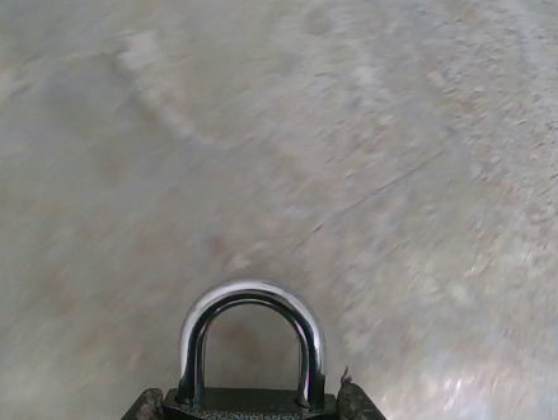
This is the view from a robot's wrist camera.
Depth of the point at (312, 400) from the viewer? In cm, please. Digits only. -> 9.1
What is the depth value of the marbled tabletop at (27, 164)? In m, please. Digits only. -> 0.095
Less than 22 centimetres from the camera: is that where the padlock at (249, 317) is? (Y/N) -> Y.
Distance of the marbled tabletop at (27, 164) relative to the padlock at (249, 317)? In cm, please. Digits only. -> 5.4
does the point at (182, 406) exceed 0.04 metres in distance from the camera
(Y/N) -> Y.
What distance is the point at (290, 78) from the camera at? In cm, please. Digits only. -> 9.8
